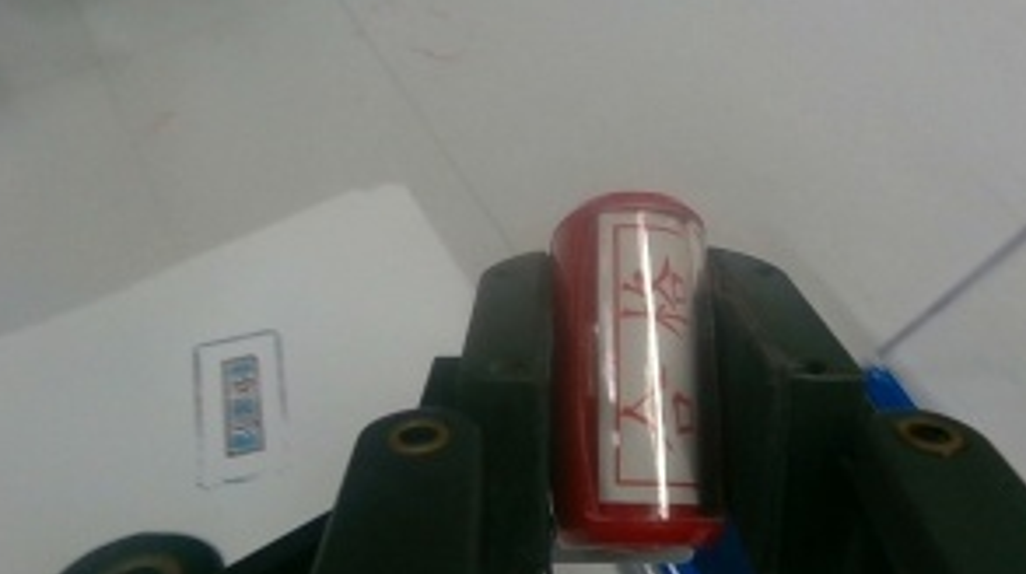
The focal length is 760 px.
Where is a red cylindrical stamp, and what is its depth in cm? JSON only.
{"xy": [635, 365], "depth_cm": 8.9}
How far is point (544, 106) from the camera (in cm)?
27.7
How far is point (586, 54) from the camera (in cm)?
29.3
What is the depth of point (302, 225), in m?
0.24
